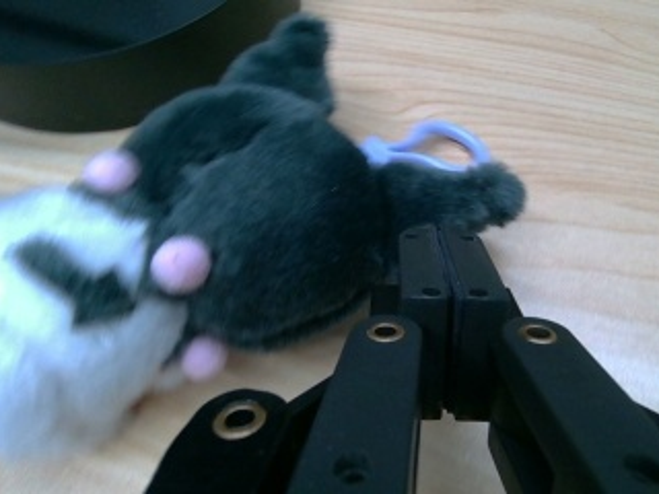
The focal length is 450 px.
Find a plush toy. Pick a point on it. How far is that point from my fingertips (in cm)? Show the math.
Where the fingertips would meet: pixel (434, 272), depth: about 11.2 cm
Plush toy: pixel (213, 245), depth: about 9.5 cm
Forward = object depth - fingertip depth = 9.5 - 11.2 = -1.7 cm
Right of the fingertips: about -4.8 cm
Down from the fingertips: about -0.7 cm
Straight-line distance = sqrt(forward^2 + right^2 + down^2) = sqrt((-1.7)^2 + (-4.8)^2 + (-0.7)^2) = 5.1 cm
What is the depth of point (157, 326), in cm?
9.7
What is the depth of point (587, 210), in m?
0.144
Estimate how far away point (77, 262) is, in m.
0.091
